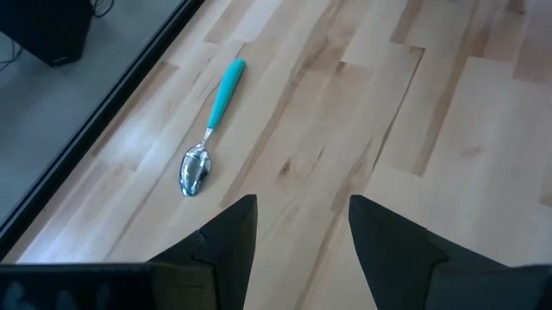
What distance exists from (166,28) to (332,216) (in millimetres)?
387

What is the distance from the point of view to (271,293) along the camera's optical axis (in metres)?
0.253

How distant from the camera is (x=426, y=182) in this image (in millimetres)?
259

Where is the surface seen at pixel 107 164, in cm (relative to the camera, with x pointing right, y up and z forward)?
(-22.8, -1.0, 37.0)

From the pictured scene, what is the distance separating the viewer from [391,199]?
0.261 meters

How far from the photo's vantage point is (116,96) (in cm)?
40.7

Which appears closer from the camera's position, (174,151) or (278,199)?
(278,199)

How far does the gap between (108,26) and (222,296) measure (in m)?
2.623

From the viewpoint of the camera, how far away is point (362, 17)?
364mm

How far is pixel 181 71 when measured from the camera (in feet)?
1.339

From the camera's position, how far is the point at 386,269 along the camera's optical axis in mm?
77

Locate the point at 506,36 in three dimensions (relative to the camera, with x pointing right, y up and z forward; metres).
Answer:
(0.247, 0.131, 0.300)

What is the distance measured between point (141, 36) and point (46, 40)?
60.8 centimetres

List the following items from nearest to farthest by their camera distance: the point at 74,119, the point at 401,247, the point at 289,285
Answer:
the point at 401,247 < the point at 289,285 < the point at 74,119

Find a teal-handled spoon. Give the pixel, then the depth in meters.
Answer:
(211,125), 0.341 meters

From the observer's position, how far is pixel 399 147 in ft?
0.915

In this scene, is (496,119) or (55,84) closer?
(496,119)

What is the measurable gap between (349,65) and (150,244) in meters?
0.308
